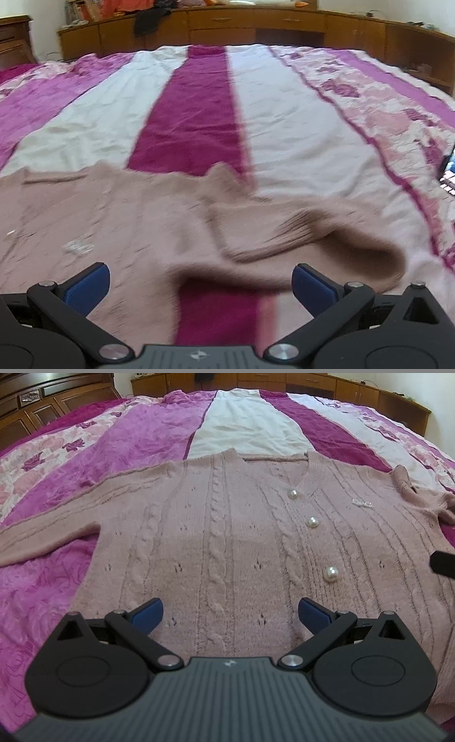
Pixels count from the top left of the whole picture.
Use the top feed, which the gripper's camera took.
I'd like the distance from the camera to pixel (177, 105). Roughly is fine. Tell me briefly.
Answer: 62 cm, roughly.
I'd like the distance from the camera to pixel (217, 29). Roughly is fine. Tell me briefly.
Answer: 211 cm, roughly.
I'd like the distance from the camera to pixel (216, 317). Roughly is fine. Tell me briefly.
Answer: 19 cm, roughly.
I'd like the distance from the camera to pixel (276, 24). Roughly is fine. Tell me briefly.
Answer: 210 cm, roughly.
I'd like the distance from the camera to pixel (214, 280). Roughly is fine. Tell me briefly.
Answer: 21 cm, roughly.
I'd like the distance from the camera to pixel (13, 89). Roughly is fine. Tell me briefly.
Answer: 96 cm, roughly.
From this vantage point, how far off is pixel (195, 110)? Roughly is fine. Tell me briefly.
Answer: Close to 59 cm.
